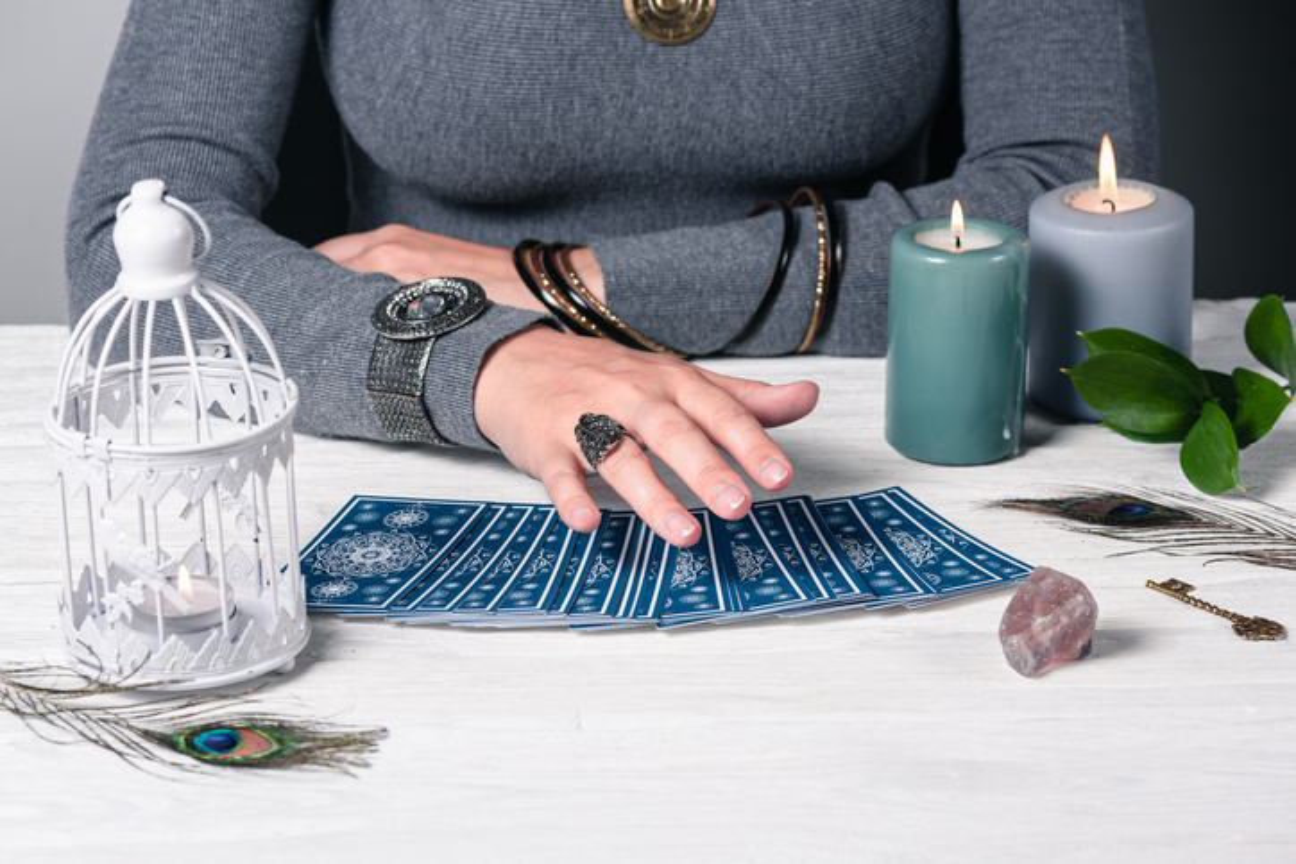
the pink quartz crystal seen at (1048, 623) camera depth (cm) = 65.0
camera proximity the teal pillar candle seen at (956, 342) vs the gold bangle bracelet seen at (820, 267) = teal pillar candle
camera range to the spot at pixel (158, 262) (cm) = 62.1
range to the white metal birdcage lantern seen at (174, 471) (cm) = 62.3
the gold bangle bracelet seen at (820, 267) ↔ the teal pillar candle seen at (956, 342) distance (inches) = 6.1
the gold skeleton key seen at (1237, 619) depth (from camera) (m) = 0.684
